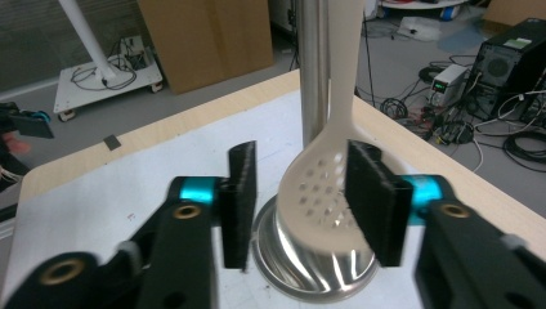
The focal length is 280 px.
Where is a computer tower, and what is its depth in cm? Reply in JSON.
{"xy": [506, 71], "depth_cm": 123.7}
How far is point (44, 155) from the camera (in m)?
1.526
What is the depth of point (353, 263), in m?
0.288
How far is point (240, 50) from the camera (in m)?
1.847
